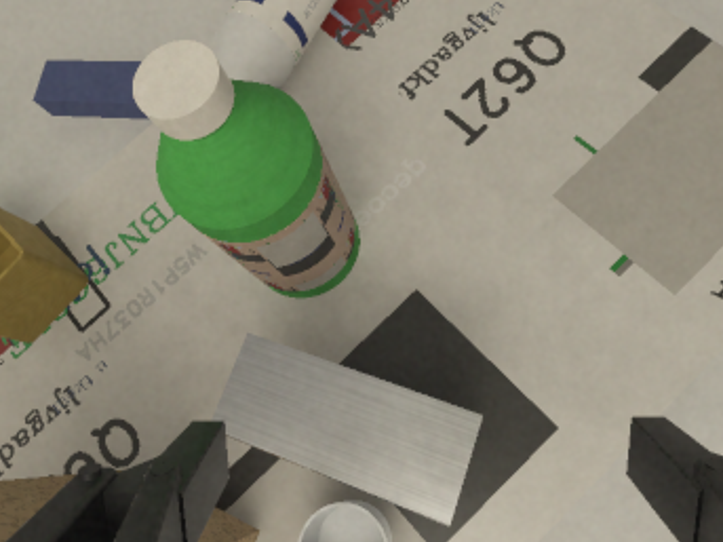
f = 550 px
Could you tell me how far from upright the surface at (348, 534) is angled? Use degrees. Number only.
90

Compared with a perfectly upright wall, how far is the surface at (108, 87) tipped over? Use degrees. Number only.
90

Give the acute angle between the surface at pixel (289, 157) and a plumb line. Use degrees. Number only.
33

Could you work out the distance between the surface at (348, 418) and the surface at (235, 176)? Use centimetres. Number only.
10

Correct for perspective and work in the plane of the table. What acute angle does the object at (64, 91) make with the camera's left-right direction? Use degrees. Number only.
8

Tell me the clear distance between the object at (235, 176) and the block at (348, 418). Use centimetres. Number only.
4

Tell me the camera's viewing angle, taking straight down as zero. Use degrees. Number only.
20

